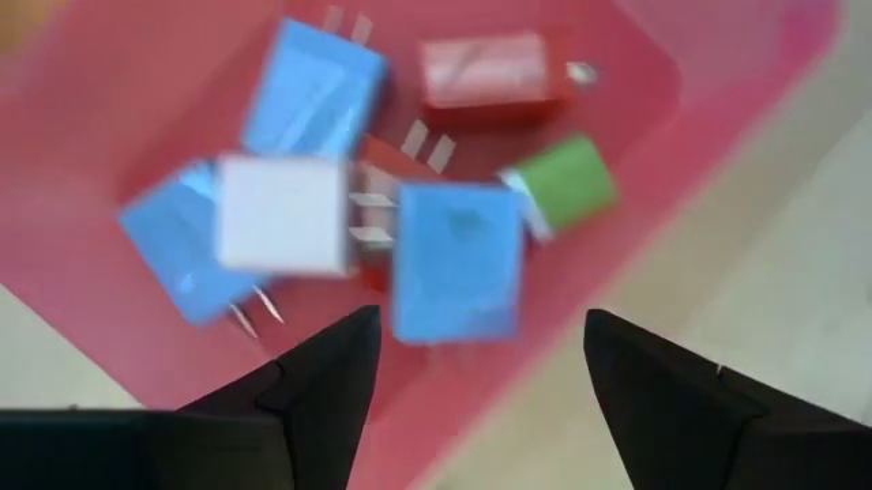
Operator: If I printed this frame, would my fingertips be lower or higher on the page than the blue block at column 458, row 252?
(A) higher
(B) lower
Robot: (B)
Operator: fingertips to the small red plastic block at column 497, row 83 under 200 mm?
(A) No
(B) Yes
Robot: (B)
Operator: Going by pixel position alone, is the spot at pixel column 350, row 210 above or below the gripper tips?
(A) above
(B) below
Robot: (A)
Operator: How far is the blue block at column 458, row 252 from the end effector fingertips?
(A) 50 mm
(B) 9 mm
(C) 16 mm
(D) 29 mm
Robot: (A)
